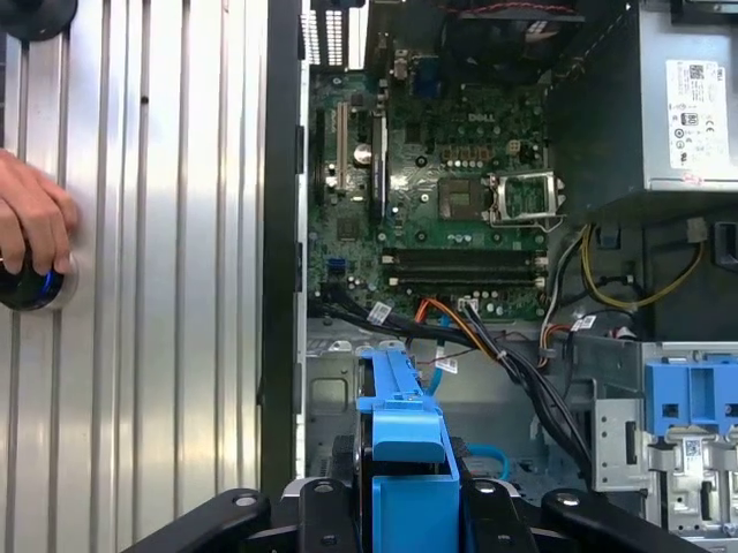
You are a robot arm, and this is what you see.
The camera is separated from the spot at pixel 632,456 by 30.3 centimeters.
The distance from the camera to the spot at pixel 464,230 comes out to 45.3 centimeters.
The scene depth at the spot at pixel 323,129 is 44.8 centimeters.
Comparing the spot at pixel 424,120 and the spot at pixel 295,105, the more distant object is the spot at pixel 424,120.
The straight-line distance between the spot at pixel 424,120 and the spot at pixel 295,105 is 20.2 centimeters.
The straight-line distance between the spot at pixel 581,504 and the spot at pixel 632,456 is 24.2 centimeters.
